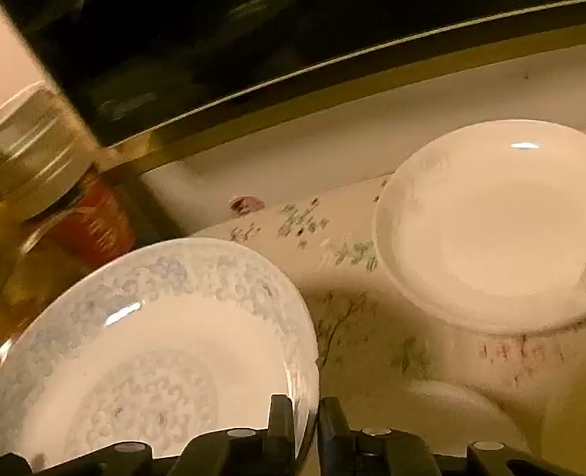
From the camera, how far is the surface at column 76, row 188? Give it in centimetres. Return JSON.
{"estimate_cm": 35.0}

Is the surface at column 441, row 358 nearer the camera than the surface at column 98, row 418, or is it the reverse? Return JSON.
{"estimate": "surface at column 98, row 418"}

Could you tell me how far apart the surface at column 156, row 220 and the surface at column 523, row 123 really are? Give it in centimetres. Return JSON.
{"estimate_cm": 30.6}

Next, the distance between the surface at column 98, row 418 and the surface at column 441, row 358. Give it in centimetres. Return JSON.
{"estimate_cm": 17.7}

